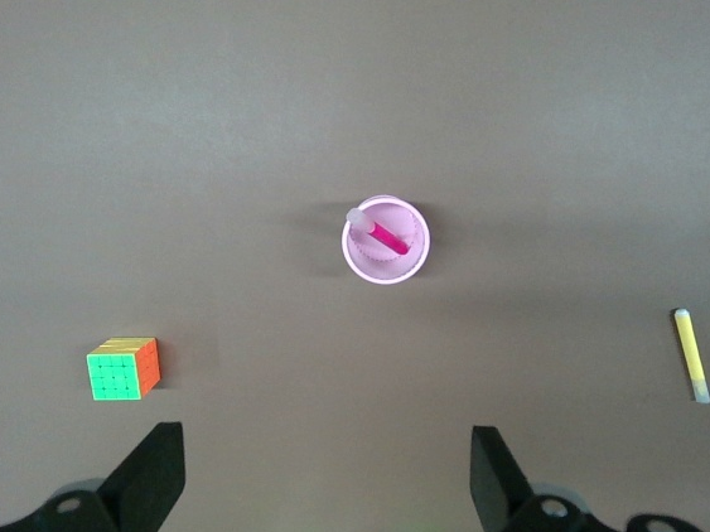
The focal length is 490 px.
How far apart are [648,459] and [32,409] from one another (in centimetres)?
83.3

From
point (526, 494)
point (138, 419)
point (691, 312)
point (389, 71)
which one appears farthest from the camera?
point (138, 419)

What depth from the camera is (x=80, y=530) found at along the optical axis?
95mm

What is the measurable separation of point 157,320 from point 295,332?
179 millimetres

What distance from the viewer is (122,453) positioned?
0.67 metres

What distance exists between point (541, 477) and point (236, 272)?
1.609 feet

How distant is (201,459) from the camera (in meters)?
0.67

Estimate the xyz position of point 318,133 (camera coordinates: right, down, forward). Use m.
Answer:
(-0.043, -0.156, 0.575)

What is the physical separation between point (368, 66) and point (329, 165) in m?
0.12

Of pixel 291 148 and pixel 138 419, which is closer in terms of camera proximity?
pixel 291 148

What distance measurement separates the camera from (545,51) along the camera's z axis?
54.9 centimetres

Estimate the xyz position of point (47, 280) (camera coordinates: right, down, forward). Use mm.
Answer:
(-391, 18, 619)

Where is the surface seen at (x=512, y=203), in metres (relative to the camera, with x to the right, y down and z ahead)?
(0.189, -0.075, 0.585)

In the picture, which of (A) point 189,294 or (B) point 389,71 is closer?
(B) point 389,71

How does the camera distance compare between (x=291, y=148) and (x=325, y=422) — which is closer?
(x=291, y=148)

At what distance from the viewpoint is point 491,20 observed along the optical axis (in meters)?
0.54

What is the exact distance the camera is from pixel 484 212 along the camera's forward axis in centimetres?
58.8

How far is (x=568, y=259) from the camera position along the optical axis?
1.958 ft

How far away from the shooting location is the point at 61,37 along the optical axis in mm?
561

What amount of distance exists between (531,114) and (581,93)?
0.198 ft

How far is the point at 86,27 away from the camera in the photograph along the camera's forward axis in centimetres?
55.8

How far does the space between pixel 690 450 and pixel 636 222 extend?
1.061ft

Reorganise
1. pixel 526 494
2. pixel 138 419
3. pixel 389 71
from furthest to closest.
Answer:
pixel 138 419
pixel 389 71
pixel 526 494
